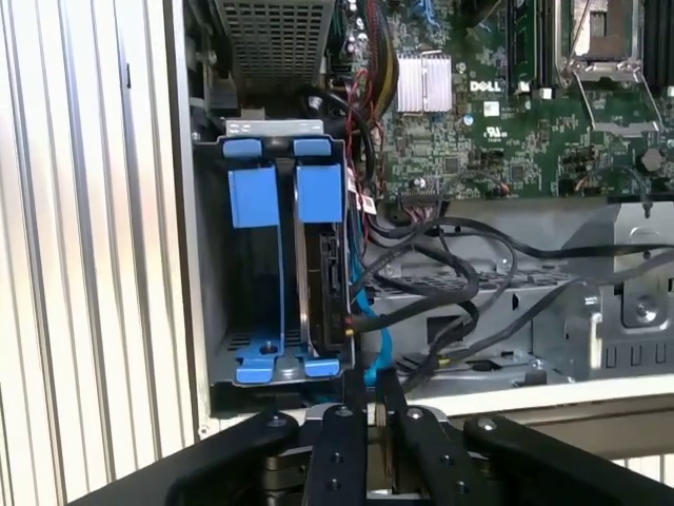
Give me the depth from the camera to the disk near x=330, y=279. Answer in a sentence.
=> The disk near x=330, y=279 is at a depth of 0.205 meters.
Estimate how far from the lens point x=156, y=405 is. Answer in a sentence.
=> Point x=156, y=405 sits 0.332 meters from the camera.
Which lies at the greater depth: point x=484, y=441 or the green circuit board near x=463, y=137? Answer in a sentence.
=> Comparing point x=484, y=441 with the green circuit board near x=463, y=137, the object at greater depth is the green circuit board near x=463, y=137.
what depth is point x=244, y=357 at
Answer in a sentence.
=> The camera sees point x=244, y=357 at a depth of 0.214 meters.
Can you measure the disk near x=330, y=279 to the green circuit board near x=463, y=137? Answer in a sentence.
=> The Euclidean distance from the disk near x=330, y=279 to the green circuit board near x=463, y=137 measures 0.212 meters.
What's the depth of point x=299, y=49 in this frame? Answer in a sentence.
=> Along the camera's viewing axis, point x=299, y=49 is 0.235 meters out.
